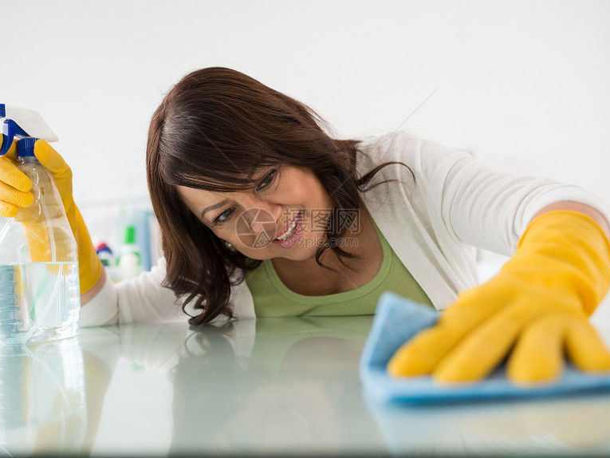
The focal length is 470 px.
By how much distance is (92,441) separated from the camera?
0.24m

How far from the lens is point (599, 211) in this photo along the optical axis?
19.3 inches

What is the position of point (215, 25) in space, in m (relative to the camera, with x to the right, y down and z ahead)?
(-0.36, -0.81, 1.88)

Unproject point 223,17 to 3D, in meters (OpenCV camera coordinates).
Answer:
(-0.32, -0.84, 1.88)

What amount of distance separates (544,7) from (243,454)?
2257mm

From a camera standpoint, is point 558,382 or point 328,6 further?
point 328,6

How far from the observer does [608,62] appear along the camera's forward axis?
213cm

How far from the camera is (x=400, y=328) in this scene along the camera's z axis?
299 millimetres

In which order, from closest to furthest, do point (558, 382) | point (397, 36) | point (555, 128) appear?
point (558, 382) → point (397, 36) → point (555, 128)

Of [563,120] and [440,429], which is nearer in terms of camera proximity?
[440,429]

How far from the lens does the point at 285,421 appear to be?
0.82ft

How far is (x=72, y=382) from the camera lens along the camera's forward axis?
15.3 inches

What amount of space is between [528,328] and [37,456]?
27cm

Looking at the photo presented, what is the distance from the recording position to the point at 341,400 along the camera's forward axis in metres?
0.28

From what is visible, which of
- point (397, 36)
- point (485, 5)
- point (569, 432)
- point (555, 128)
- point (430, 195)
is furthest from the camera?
point (555, 128)

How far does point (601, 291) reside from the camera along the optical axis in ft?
1.33

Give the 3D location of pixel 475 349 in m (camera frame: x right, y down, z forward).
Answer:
(0.10, 0.07, 0.27)

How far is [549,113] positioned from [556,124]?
6 centimetres

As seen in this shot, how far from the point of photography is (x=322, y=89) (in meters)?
1.77

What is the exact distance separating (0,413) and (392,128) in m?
1.25

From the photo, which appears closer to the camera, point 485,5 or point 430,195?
point 430,195

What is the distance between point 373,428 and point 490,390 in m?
0.07

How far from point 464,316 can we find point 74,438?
233mm
